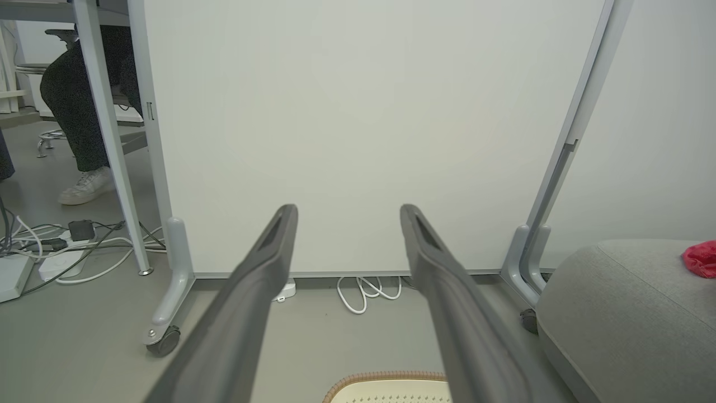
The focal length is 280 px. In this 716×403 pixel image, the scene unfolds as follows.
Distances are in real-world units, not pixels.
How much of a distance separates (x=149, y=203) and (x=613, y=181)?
5.565 feet

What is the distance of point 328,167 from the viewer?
646 millimetres

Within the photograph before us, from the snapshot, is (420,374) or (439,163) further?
(439,163)

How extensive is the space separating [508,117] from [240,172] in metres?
0.65

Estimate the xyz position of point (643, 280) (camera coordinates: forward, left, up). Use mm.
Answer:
(440, -489, -148)

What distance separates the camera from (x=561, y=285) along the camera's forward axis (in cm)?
57.6

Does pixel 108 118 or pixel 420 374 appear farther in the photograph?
pixel 108 118

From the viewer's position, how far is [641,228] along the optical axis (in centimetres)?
86.3

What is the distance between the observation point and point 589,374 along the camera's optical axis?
1.571 feet

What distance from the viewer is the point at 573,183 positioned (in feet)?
2.50

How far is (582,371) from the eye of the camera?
1.628 ft

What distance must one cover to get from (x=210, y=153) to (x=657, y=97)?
1.14m

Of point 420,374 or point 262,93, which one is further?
point 262,93

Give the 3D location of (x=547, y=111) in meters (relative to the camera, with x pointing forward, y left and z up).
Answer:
(0.662, -0.472, 0.203)

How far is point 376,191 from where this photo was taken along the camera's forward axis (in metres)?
0.69

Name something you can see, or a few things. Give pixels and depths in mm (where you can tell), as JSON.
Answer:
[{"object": "clothing", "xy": [702, 258]}, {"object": "seat", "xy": [615, 301], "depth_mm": 457}]

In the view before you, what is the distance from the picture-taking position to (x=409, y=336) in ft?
2.27

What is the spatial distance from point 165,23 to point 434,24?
523mm
